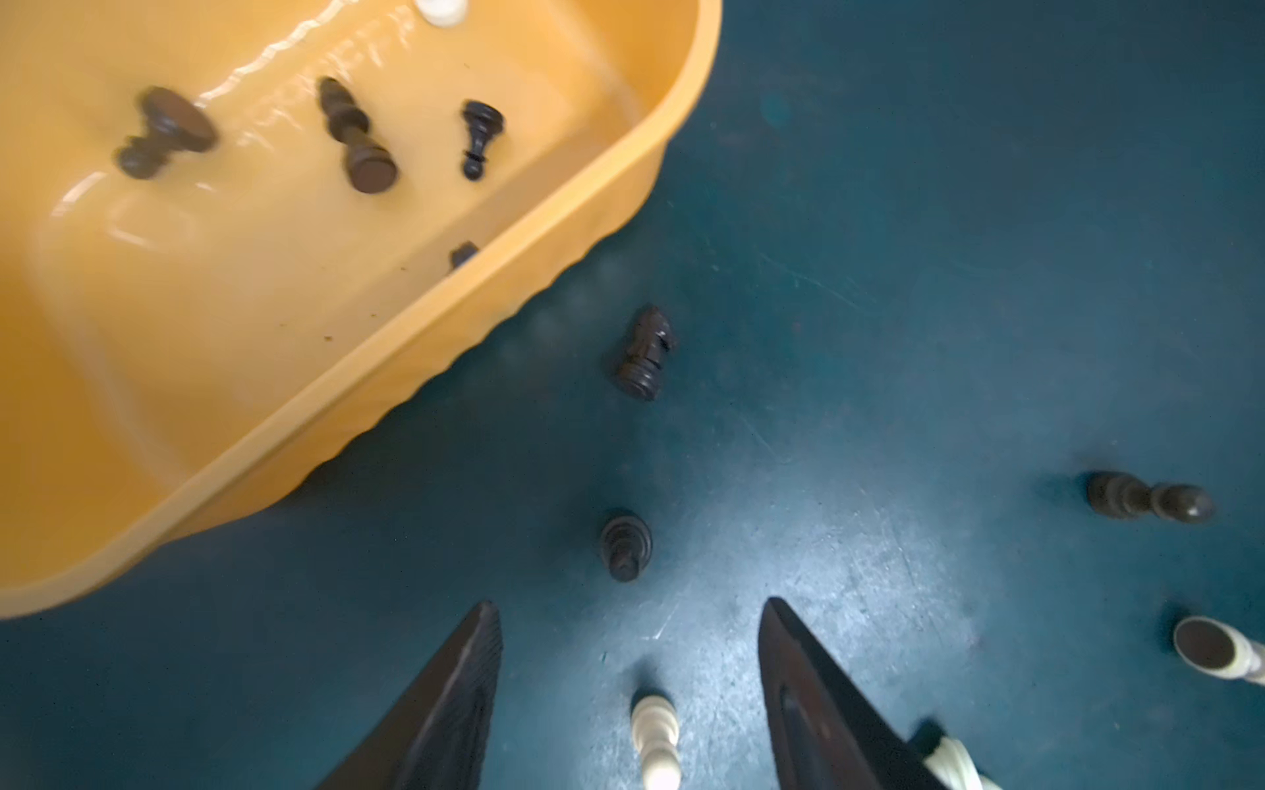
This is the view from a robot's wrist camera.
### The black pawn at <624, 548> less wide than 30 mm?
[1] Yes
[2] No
[1] Yes

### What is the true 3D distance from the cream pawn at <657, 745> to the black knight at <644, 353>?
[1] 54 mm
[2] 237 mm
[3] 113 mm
[3] 113 mm

